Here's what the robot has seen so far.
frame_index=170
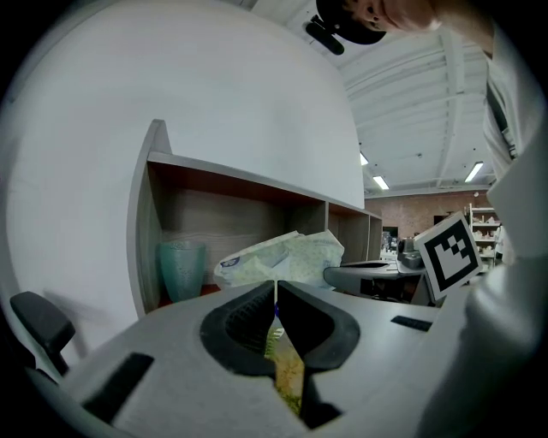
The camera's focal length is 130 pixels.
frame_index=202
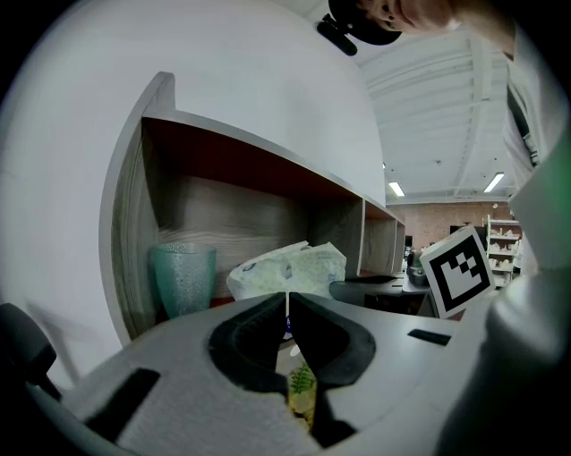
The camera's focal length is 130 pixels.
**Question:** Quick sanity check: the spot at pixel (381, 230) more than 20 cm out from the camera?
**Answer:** Yep

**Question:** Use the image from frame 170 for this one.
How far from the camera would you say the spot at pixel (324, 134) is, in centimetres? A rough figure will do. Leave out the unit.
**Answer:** 48

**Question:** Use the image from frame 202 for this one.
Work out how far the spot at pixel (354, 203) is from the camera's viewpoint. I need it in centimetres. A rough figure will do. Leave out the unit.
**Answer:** 23

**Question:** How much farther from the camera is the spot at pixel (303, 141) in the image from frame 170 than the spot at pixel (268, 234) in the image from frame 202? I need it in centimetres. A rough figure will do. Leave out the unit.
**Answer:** 14

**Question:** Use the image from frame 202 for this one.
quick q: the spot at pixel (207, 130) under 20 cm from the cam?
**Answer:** Yep

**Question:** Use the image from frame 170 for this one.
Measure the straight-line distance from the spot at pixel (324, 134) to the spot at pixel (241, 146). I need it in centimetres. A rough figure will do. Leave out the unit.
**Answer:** 41

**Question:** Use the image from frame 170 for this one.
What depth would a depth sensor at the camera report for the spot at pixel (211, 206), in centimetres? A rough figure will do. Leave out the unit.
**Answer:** 26

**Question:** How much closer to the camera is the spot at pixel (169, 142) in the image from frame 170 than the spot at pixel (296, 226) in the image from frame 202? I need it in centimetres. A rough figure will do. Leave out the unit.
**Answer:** 15

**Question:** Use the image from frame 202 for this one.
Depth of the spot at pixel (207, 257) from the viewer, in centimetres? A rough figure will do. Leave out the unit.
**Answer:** 14

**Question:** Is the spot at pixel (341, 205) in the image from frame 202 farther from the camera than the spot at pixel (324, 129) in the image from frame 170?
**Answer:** Nope

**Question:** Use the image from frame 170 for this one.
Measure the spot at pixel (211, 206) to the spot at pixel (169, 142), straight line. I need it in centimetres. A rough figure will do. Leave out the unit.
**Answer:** 15

